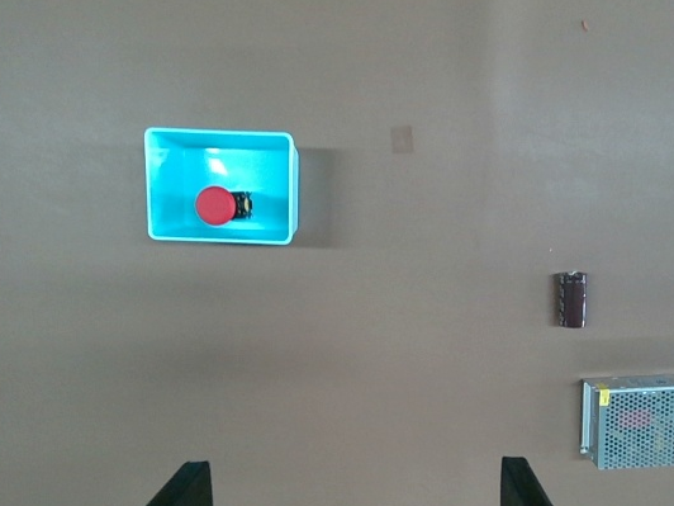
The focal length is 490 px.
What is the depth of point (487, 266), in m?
0.57
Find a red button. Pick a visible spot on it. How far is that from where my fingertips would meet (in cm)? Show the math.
Where the fingertips would meet: at (359, 471), depth ≈ 16.4 cm
Red button: at (216, 204), depth ≈ 47.6 cm
Ahead = object depth - fingertip depth = 47.6 - 16.4 = 31.2 cm
Right of the fingertips ≈ -15.9 cm
Down from the fingertips ≈ -14.1 cm
Total distance = √(ahead² + right² + down²) = √(31.2² + (-15.9)² + (-14.1)²) = 37.7 cm
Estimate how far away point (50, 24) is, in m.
0.52
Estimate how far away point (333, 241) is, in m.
0.56
